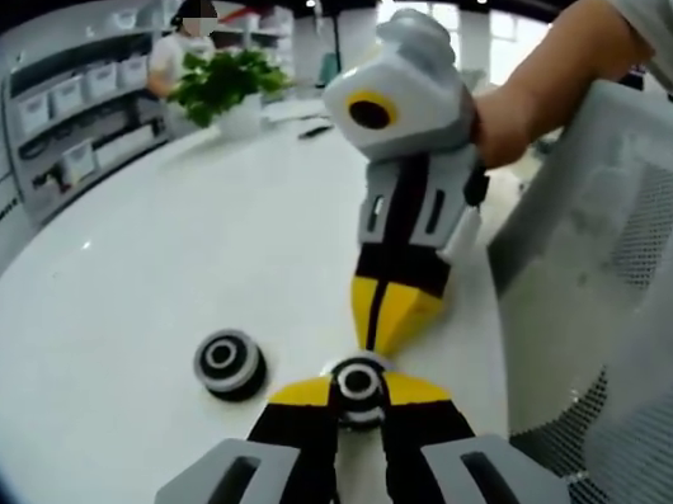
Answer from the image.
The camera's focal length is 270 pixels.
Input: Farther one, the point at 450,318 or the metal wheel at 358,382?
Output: point at 450,318
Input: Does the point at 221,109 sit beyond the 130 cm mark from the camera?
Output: No.
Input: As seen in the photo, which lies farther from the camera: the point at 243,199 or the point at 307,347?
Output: point at 243,199
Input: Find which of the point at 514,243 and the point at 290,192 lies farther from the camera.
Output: point at 290,192
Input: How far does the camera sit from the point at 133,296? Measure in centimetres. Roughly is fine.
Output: 21
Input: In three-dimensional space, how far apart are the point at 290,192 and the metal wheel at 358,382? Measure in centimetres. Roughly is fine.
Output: 28
